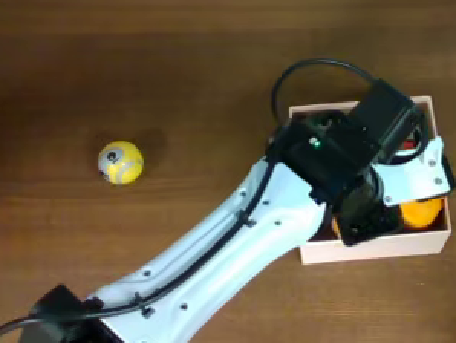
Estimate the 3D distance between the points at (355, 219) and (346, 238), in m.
0.021
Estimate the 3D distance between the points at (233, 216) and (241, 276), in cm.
4.3
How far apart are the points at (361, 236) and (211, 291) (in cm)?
27.4
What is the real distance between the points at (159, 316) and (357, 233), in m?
0.307
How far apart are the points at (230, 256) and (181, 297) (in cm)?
4.5
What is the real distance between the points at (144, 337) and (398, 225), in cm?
33.3
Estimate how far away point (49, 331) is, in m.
0.426
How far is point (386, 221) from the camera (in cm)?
71.1
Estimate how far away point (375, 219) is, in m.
0.714
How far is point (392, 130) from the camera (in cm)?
62.1
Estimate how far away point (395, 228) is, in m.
0.707
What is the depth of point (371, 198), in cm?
67.1
